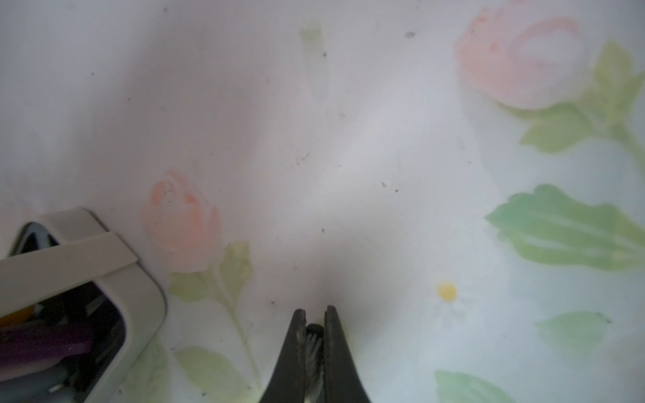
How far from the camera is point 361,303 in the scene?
0.348ft

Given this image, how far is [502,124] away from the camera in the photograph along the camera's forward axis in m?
0.09

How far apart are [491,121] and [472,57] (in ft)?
0.08

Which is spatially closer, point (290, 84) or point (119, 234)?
point (290, 84)

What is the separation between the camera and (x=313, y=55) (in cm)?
10.2

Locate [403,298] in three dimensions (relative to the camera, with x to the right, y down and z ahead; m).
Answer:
(0.040, 0.044, 0.102)

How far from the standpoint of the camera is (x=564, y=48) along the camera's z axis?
83mm

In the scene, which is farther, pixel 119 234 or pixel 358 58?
pixel 119 234

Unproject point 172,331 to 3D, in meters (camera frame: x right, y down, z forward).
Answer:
(-0.082, 0.073, 0.129)

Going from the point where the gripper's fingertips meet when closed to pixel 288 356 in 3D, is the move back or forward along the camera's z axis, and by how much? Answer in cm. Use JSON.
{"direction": "back", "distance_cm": 2.5}

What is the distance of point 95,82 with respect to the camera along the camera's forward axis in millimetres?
127

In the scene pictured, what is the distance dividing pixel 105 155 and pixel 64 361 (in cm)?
10.2

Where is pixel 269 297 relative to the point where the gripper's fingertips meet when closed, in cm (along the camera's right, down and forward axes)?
(-2.4, -0.2, 2.0)

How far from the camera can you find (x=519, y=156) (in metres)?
0.09

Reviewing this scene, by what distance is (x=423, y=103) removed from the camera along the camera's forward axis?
9.4cm

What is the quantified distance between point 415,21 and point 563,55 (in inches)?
2.16

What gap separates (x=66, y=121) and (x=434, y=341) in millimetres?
227

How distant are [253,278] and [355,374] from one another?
6.8 cm

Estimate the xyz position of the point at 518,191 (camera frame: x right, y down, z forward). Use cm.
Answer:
(8.1, -0.1, 9.0)

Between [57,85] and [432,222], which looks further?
[57,85]

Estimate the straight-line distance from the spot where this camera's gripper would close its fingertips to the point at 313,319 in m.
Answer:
0.02

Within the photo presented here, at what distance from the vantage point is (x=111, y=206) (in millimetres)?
131

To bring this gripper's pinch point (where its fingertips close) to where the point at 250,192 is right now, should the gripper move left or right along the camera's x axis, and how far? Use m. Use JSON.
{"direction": "left", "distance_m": 0.033}

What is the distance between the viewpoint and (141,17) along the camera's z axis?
0.12 metres

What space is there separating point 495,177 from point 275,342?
12.4cm
